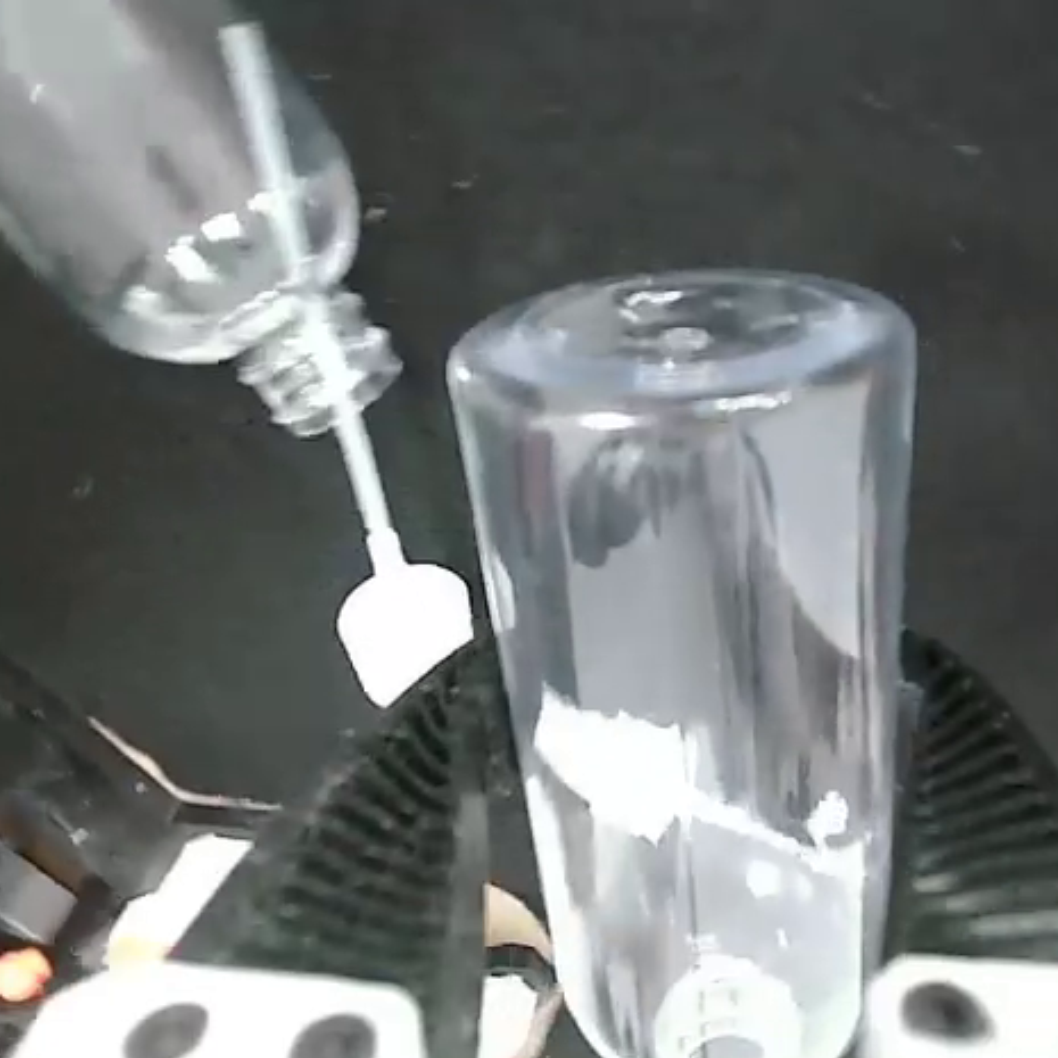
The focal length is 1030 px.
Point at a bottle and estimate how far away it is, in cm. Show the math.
Location: (108, 160)
Edges: (68, 301), (288, 81)
Span in pixels = sqrt((288 - 68)^2 + (301 - 81)^2) = 311 px
True span: about 4.1 cm
Depth = focal length * true span / span in pixels = 1030 * 4.1 / 311 = 13.6 cm
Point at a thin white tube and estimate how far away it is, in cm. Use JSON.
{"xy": [244, 46], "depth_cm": 13.5}
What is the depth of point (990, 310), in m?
0.16
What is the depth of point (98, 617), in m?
0.22
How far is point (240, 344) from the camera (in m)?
0.14
